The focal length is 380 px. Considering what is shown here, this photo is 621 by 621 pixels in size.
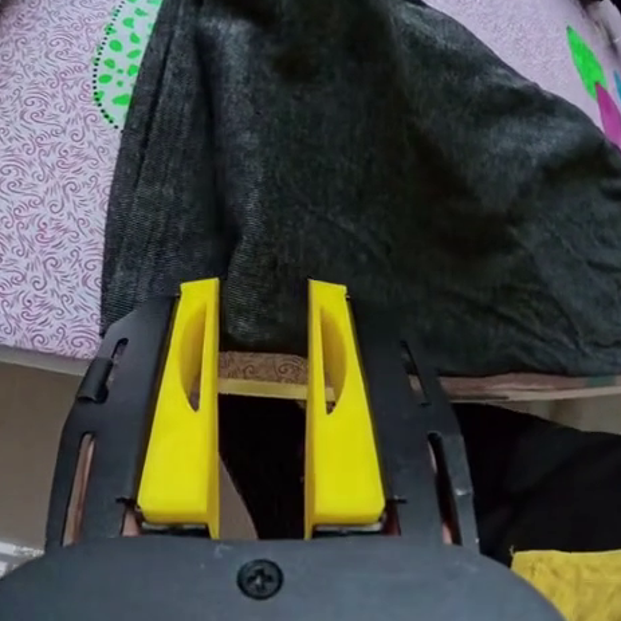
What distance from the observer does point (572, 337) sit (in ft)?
1.36

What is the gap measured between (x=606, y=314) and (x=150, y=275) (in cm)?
60.2

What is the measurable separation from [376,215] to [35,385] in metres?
1.02

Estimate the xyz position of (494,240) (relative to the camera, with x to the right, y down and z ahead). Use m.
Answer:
(0.171, -0.062, 0.326)

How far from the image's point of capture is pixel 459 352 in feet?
1.03

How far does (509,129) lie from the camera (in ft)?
1.11

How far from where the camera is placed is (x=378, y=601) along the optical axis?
0.05m

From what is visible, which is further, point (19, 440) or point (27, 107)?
point (19, 440)

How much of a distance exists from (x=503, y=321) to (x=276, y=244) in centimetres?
24.0

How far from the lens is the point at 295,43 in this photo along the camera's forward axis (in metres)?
0.23

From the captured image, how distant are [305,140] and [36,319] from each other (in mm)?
205

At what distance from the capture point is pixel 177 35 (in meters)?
0.20

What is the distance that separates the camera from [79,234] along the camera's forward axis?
0.19 metres

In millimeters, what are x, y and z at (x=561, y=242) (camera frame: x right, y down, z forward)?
(307, -79, 403)

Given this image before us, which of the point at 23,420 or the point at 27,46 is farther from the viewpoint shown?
the point at 23,420

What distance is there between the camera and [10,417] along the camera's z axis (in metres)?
0.82

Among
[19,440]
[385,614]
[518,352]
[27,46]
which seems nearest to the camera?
[385,614]

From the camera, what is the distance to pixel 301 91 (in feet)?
0.77

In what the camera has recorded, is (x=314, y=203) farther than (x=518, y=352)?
No

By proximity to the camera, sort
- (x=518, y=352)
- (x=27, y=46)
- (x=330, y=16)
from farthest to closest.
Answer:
(x=518, y=352), (x=330, y=16), (x=27, y=46)

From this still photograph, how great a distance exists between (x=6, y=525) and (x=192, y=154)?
127.4cm

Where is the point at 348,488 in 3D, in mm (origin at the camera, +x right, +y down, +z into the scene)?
(8, 35, 71)

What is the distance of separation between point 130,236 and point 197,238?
4.0 centimetres
